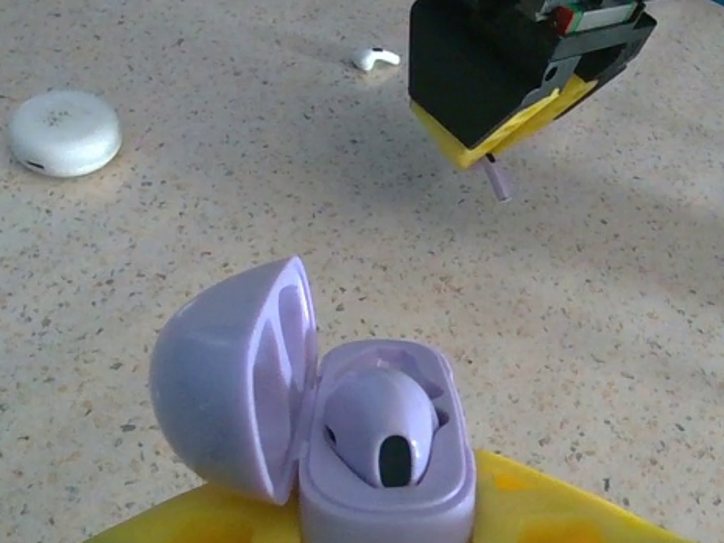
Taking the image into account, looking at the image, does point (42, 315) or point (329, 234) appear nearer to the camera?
point (42, 315)

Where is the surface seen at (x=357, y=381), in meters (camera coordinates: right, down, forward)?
(-0.001, 0.013, 0.070)

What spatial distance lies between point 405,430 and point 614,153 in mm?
349

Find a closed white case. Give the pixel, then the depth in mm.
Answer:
(64, 133), 278 mm

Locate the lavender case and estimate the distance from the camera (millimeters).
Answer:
[386,493], 62 millimeters

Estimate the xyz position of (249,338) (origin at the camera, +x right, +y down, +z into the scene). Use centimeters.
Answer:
(-1.2, 0.7, 6.4)

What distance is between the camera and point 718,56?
46.4 cm

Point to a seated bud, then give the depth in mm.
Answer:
(382,431), 64 mm

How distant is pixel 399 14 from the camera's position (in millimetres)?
424

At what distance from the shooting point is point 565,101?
245mm

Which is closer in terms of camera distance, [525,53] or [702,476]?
[525,53]

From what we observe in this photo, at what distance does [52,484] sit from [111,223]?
0.386 ft

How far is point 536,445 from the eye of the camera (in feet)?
0.795

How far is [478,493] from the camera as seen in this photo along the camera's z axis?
72mm

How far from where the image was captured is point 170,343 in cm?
6.8

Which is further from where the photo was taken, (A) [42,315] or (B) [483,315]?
(B) [483,315]

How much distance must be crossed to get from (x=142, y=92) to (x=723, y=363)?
1.078ft

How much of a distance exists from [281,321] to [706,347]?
26.8cm

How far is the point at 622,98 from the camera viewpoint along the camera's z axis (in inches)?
15.92

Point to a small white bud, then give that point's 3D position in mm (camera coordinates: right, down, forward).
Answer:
(376, 56), at (9, -132, 371)

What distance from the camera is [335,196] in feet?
1.011
